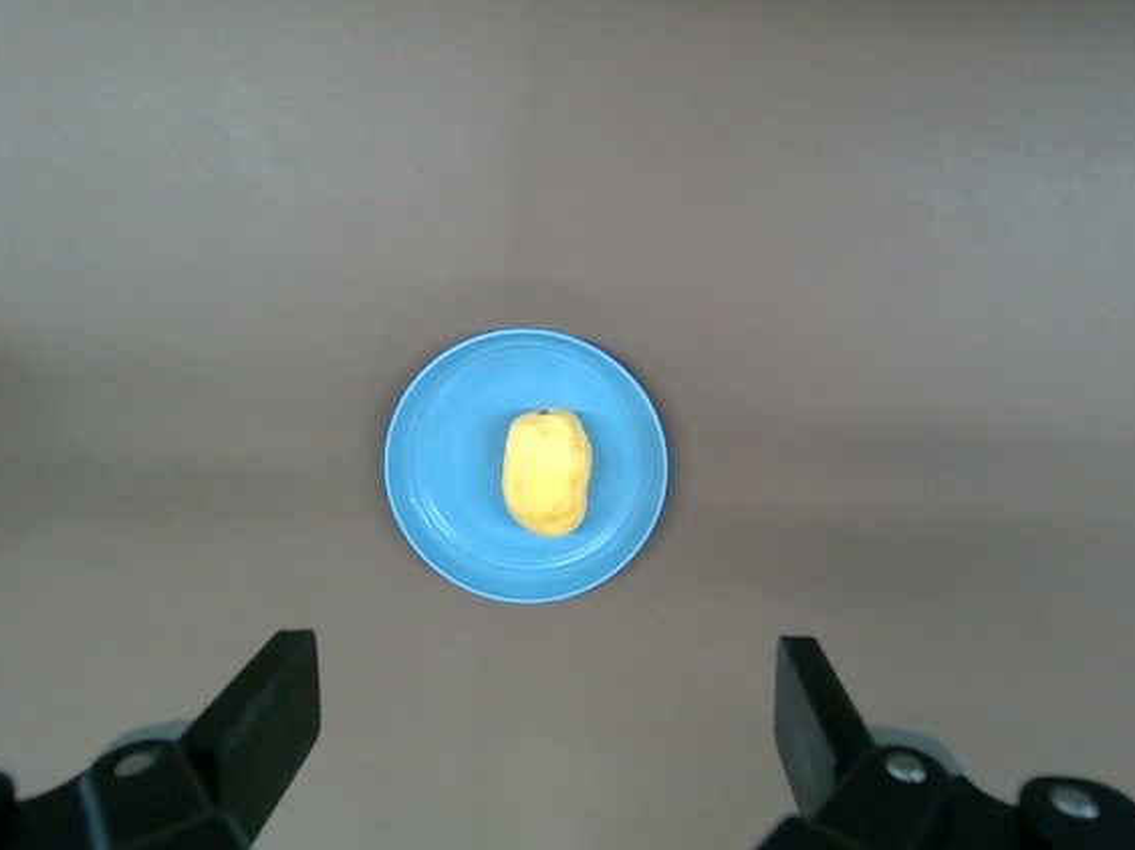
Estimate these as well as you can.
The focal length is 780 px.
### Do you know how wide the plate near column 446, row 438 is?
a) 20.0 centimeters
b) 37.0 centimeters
a

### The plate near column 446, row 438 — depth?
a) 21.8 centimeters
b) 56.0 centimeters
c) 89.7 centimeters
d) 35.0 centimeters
b

